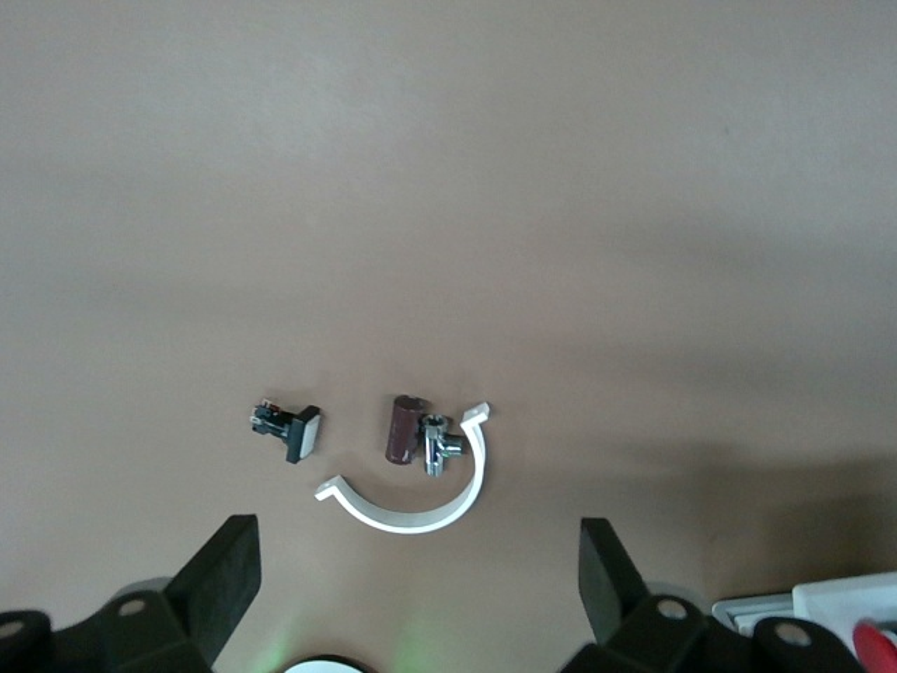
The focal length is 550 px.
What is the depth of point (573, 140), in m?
0.439
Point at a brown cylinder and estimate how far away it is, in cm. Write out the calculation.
Location: (407, 407)
Edges: (398, 462), (410, 398)
Apparent span = √((410 − 398)² + (462 − 398)²) = 65 px
Real span ≈ 6.4 cm
Depth = focal length × real span ÷ apparent span = 550 × 6.4 ÷ 65 = 54.2 cm
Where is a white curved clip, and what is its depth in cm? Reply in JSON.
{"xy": [394, 522], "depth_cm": 56.0}
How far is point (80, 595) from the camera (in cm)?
65.3
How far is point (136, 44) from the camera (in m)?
0.448
